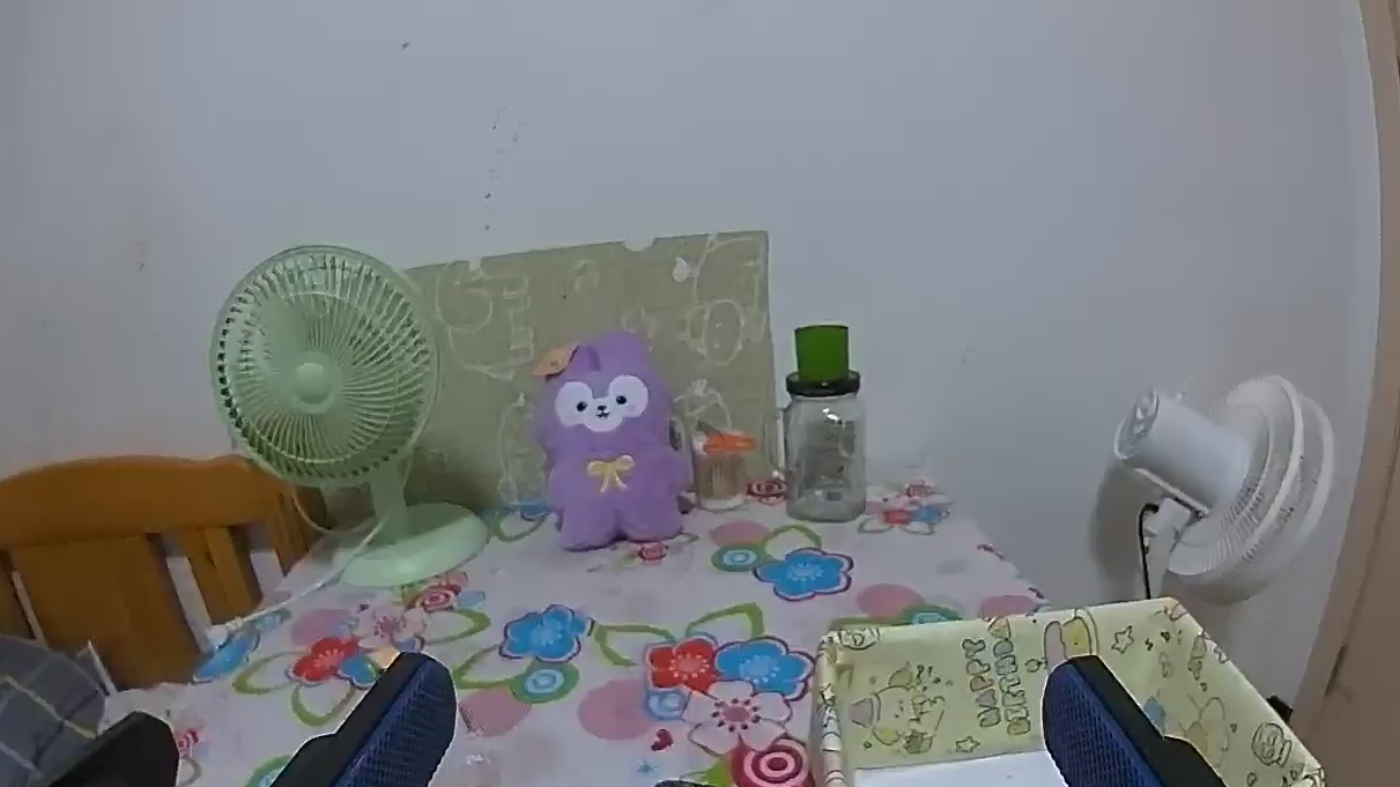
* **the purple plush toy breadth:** 131 millimetres
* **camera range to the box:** 346 millimetres
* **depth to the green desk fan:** 507 millimetres
